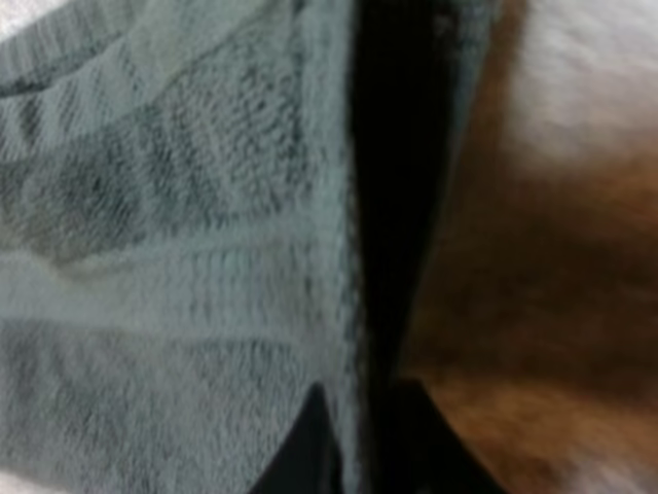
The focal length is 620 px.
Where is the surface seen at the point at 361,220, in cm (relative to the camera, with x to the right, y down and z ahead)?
(0.4, -0.7, 11.3)

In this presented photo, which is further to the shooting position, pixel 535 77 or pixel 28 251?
pixel 28 251

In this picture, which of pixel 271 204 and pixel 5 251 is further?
pixel 5 251

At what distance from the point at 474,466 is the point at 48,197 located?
15.1 centimetres

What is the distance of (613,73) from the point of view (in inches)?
3.87

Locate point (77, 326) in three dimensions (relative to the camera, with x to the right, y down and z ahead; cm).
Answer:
(-8.0, 2.2, 19.4)

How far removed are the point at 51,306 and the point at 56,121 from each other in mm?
62

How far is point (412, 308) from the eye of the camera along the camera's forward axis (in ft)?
0.383

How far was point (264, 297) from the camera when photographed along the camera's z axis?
13.8cm

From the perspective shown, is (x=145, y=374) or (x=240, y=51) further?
(x=145, y=374)

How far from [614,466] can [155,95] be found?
0.400 ft

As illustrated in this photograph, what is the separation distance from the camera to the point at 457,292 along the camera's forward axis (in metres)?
0.128

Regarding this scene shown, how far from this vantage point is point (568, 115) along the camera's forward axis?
0.104 m

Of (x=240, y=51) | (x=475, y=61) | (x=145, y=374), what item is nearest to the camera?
(x=475, y=61)

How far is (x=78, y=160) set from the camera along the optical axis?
0.163 m

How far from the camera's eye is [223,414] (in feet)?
0.523

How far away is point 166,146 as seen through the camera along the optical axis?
14.4 cm

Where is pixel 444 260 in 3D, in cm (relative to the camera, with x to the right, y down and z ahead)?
(2.0, 0.1, 11.7)

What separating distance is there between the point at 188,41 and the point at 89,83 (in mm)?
40

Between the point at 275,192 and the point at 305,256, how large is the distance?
0.049 ft

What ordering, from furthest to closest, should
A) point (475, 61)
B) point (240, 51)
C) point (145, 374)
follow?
point (145, 374), point (240, 51), point (475, 61)

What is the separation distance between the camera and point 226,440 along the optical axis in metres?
0.162

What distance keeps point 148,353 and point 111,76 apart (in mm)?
73
